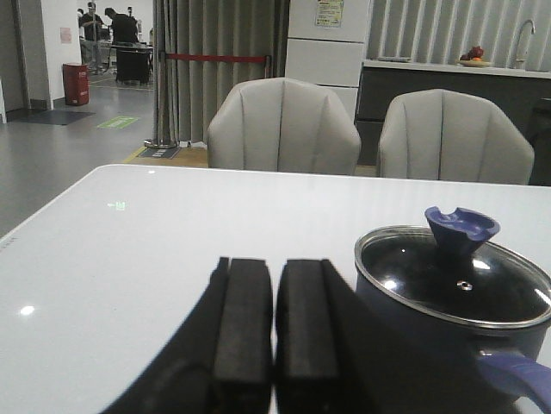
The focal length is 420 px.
- the pot located at 430,331 distance from lens (centimeters): 32.0
- pixel 437,350 camera depth (centimeters): 32.2
- pixel 27,379 vs pixel 298,48 nearer camera: pixel 27,379
- farther item, pixel 335,179 vs pixel 422,385: pixel 335,179
